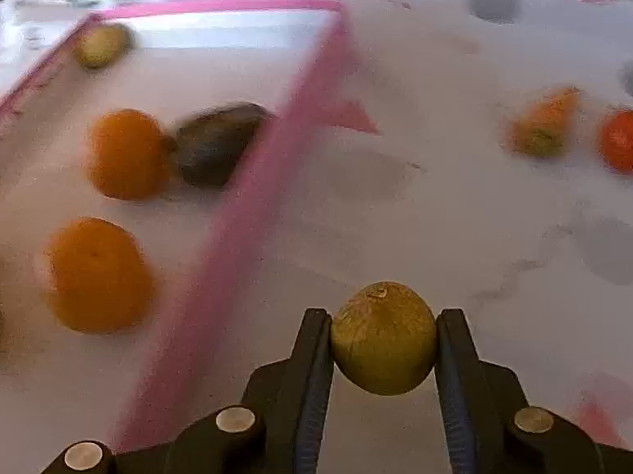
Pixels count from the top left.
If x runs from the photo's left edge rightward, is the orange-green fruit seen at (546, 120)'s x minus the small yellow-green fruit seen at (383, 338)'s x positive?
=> Yes.
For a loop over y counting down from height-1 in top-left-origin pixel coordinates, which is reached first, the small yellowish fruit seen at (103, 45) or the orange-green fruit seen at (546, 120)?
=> The orange-green fruit.
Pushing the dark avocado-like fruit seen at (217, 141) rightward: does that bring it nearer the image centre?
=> Yes.
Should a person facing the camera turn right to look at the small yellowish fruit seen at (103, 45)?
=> Yes.
